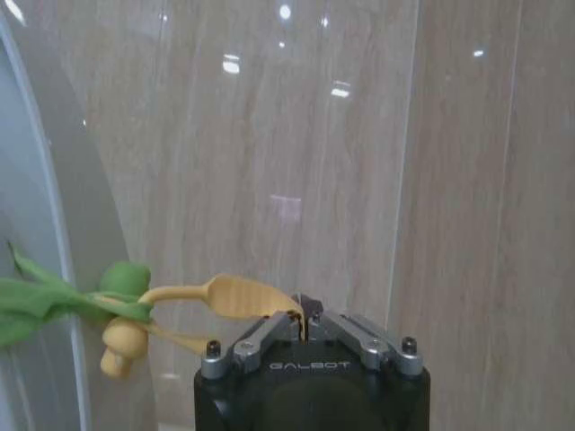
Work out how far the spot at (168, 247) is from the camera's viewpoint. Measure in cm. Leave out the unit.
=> 54.4
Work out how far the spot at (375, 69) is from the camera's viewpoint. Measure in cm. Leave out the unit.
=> 55.6
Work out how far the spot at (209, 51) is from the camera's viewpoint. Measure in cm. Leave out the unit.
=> 53.6
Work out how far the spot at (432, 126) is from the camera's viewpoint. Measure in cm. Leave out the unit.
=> 47.1
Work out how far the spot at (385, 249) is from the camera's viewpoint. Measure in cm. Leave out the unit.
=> 56.6
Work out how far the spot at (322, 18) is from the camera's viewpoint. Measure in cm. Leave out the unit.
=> 54.6
